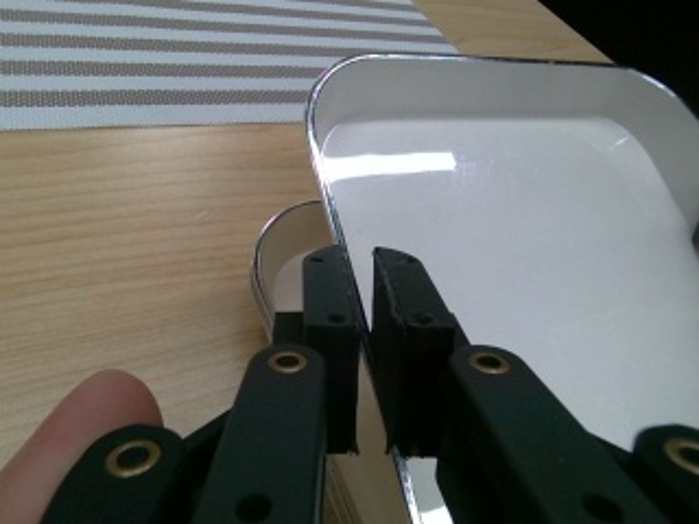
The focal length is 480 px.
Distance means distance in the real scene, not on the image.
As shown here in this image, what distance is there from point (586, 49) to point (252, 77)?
1.041 ft

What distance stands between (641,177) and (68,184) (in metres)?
0.22

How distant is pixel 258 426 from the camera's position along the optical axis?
0.06 metres

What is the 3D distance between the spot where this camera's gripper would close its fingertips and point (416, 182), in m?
0.07

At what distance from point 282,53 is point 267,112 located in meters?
0.06

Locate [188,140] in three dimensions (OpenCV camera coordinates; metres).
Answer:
(-0.070, -0.052, 0.200)

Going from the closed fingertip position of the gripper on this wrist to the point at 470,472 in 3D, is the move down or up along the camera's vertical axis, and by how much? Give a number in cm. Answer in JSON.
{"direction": "down", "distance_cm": 2.1}

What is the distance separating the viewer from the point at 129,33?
0.771ft

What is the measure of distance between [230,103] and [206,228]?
8.1 centimetres

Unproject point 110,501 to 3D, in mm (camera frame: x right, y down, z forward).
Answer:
(-25, 25, 48)

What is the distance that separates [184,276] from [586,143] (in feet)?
0.53

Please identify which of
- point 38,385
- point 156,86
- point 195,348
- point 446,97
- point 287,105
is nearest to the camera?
point 38,385

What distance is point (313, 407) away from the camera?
0.06 meters

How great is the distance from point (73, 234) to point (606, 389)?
6.94 inches

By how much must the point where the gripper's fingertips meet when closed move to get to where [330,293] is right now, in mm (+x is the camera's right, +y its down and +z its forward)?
(-5, -2, -28)

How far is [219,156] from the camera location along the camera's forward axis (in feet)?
0.66

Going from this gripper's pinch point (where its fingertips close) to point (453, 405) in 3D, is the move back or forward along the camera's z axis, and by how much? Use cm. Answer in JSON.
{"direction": "back", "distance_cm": 4.5}

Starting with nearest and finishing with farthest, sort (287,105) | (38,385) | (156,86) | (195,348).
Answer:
(38,385) → (195,348) → (156,86) → (287,105)

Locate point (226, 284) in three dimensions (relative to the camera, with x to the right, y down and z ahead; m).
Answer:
(-0.043, 0.008, 0.162)

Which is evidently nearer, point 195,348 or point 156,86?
point 195,348

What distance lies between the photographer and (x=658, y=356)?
15.9 cm

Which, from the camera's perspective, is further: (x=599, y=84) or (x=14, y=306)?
(x=599, y=84)

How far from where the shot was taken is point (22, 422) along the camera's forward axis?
0.383 feet

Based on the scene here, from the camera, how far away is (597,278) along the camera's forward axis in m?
0.17

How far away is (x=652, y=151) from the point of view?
190 mm

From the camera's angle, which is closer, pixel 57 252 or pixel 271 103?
pixel 57 252

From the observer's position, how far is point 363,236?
0.14m
